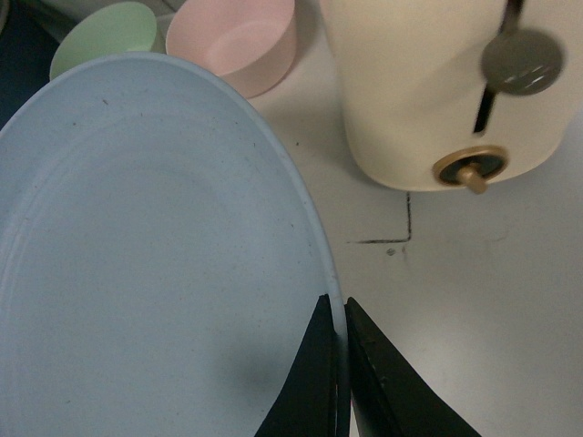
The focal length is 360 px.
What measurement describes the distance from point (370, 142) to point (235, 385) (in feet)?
0.47

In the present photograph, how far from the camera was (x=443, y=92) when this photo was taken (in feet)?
0.49

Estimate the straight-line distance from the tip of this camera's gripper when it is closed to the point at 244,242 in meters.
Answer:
0.04

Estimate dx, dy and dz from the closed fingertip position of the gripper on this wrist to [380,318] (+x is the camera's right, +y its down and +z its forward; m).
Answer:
(0.046, 0.036, 0.123)

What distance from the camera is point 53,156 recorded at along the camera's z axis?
172 millimetres

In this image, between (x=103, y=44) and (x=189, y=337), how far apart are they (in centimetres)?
37.0

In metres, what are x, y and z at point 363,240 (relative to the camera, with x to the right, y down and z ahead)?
(0.048, 0.012, 0.243)

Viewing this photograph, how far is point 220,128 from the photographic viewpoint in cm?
13.0

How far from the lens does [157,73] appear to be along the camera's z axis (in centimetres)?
13.8

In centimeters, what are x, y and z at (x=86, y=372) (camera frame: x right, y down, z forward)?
(-8.8, 6.4, 15.3)

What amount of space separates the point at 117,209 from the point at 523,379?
0.22m

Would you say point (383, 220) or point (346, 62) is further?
point (383, 220)

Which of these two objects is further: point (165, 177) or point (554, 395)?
point (554, 395)

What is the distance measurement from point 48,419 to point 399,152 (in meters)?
0.21

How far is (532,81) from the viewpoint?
0.373 feet

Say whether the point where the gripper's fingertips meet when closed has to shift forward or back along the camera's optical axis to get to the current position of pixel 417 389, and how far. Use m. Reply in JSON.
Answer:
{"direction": "back", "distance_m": 0.032}

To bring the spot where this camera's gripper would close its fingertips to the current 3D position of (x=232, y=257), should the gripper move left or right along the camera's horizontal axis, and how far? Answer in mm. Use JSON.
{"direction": "left", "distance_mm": 29}

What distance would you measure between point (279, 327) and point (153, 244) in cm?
6.4

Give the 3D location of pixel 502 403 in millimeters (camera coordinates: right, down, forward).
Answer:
(111, 96, 189)

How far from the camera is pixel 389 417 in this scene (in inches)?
2.64

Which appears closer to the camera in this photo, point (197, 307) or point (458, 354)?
point (197, 307)

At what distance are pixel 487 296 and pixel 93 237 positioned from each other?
0.21 m

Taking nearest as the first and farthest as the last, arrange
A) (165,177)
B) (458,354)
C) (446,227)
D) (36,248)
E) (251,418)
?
(251,418) < (165,177) < (36,248) < (458,354) < (446,227)

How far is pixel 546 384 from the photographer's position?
0.19 metres

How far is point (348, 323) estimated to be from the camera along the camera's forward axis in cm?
8.7

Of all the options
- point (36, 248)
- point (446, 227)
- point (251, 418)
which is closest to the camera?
point (251, 418)

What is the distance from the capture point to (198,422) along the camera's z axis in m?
0.12
